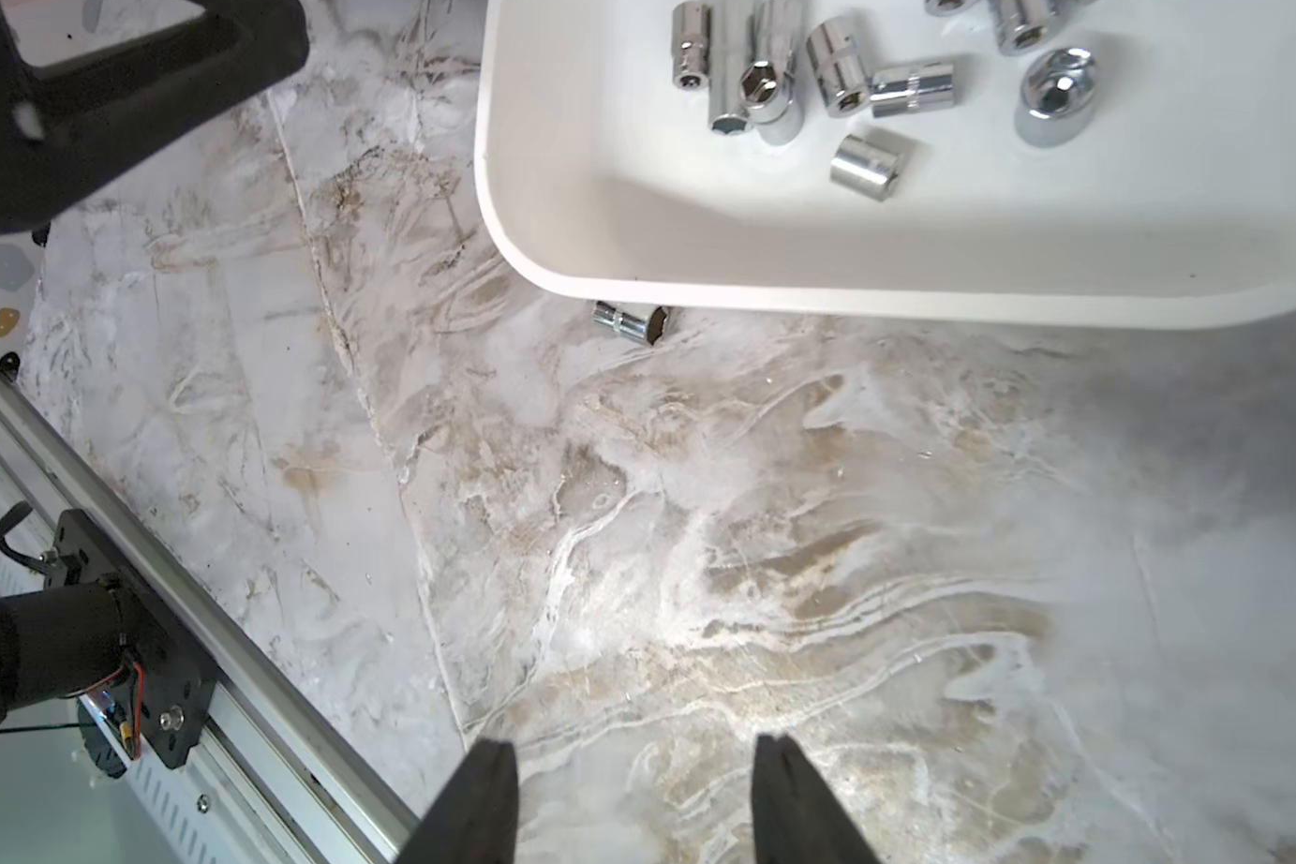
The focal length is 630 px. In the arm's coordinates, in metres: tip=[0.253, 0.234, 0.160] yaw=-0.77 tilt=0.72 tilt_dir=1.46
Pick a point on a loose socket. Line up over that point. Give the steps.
Loose socket: at (632, 322)
Going straight down, the gripper lands at: (834, 600)
Error right in the image: about -0.072 m
Error up in the image: about 0.096 m
Image right, in the arm's axes = (cos(yaw), sin(yaw)) = (cos(-0.77), sin(-0.77)) = (0.718, -0.696)
Image up, in the arm's axes = (-sin(yaw), cos(yaw)) = (0.696, 0.718)
Move = error right * image right + error up * image up = -0.072 * (0.718, -0.696) + 0.096 * (0.696, 0.718) = (0.015, 0.119) m
New position = tip + move = (0.253, 0.234) + (0.015, 0.119) = (0.268, 0.353) m
Distance to move = sqrt(0.015^2 + 0.119^2) = 0.120 m
Lined up before the move (within 0.02 m)? 0.120 >= 0.02, so no
